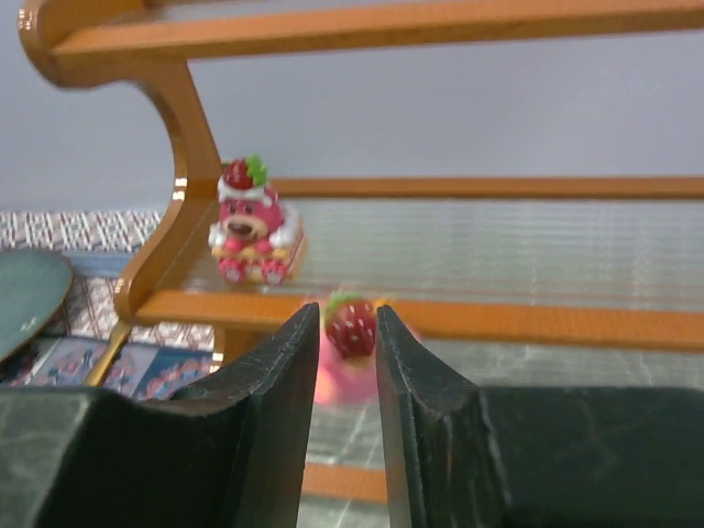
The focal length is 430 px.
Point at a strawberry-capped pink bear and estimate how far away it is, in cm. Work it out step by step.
Position in the image: (253, 219)
Opposite edges: (253, 246), (256, 156)
Span in pixels = √((256 - 253)² + (246 - 156)²) = 90 px
Physical span ≈ 5.1 cm
Distance = focal length × physical span / span in pixels = 430 × 5.1 / 90 = 24.4 cm
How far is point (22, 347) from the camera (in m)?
0.452
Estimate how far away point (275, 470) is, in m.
0.083
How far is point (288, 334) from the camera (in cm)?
11.4
